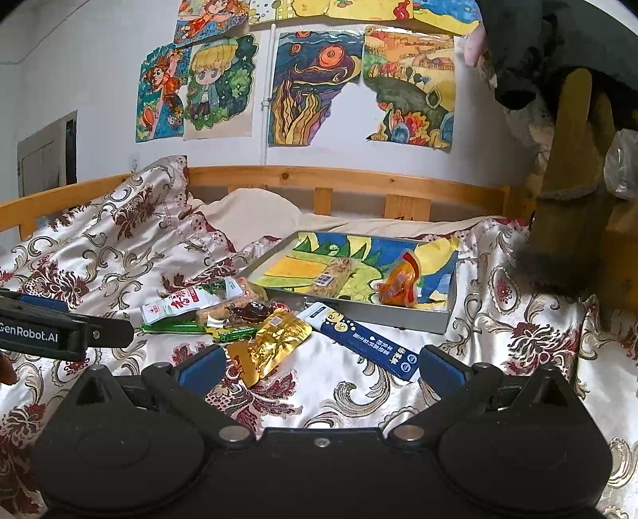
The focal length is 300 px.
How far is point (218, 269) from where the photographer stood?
0.547 m

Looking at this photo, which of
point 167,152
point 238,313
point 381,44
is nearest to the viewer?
point 238,313

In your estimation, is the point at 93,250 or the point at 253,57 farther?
the point at 253,57

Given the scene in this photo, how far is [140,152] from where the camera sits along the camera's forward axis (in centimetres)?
88.0

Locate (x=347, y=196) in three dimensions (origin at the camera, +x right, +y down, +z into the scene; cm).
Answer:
(6.6, -20.8, 76.2)

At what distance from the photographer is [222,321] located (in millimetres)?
371

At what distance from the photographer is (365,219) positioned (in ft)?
2.298

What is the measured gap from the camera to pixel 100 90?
2.669ft

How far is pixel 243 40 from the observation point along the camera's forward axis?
684 millimetres

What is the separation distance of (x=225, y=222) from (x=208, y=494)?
71.3 centimetres

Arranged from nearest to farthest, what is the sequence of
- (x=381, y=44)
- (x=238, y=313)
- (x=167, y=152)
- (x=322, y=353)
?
(x=322, y=353), (x=238, y=313), (x=381, y=44), (x=167, y=152)

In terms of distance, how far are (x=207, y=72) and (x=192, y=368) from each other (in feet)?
3.241

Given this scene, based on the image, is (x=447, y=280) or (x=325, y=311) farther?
(x=447, y=280)

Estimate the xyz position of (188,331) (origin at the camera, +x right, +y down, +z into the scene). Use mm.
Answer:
(-181, 74, 370)

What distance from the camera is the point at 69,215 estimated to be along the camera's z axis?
46.8 cm

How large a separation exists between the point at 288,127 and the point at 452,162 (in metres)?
0.467

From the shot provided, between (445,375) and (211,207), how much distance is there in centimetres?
72.9

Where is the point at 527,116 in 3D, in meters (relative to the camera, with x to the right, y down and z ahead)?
(0.406, -0.316, 0.423)

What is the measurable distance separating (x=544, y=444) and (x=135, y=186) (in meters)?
0.794

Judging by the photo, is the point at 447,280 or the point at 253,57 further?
the point at 253,57

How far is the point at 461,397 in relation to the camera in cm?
6.8

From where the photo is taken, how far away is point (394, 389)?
11.48 inches

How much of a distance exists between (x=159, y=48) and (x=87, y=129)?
506mm
